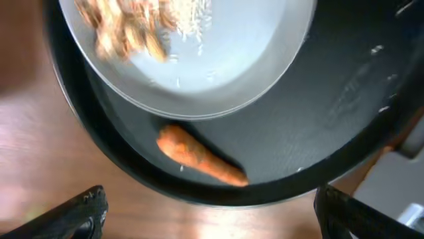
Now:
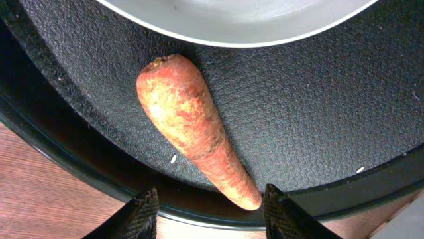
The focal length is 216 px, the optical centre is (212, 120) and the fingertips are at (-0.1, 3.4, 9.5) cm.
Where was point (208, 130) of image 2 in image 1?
[192, 155]
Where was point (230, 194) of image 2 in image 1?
[222, 179]
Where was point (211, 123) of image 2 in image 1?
[193, 152]
